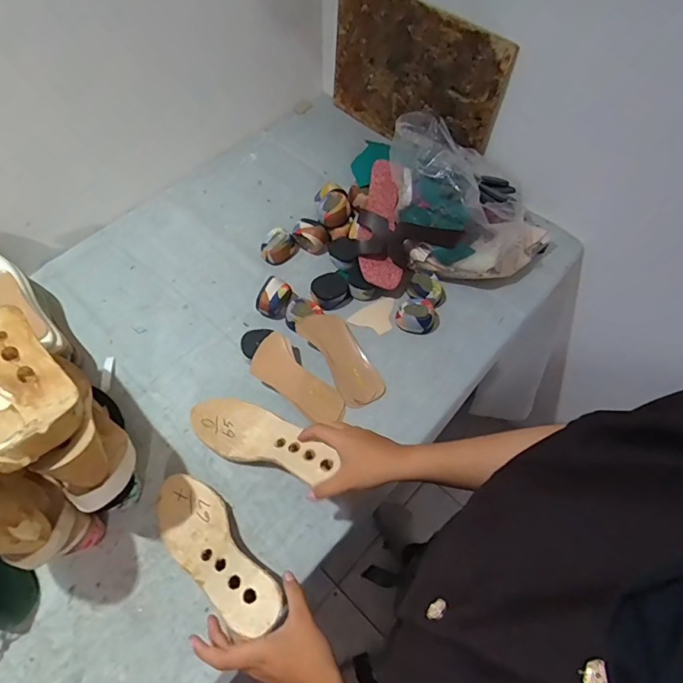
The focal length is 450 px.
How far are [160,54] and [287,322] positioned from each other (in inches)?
21.89

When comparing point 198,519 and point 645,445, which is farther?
point 198,519

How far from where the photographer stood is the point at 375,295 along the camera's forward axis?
0.753 m

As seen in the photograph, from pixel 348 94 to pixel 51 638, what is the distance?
41.30 inches

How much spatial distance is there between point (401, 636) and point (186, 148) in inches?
35.67

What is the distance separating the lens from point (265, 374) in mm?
672

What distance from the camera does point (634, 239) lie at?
84.1cm

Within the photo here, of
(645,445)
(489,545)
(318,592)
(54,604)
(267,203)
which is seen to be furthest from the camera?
(318,592)

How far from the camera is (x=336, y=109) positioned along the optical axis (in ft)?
3.297

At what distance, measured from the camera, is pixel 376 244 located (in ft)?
2.470

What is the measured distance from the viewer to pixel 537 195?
0.831m

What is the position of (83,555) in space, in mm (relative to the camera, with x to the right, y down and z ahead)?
(-328, 272, 576)

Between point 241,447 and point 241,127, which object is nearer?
point 241,447

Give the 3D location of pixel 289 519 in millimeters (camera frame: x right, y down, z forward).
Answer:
(-69, 236, 601)

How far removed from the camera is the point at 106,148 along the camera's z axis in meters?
0.806

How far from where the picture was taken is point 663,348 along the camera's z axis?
94.1 cm

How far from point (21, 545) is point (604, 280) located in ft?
3.358

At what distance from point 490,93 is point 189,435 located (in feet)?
2.406

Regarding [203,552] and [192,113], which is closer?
[203,552]

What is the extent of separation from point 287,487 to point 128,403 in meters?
0.277

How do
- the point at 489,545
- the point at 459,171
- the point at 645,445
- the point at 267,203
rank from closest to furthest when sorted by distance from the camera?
the point at 645,445, the point at 489,545, the point at 459,171, the point at 267,203

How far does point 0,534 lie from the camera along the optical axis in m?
0.409

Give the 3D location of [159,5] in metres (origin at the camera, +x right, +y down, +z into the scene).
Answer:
(-0.319, -0.589, 0.794)
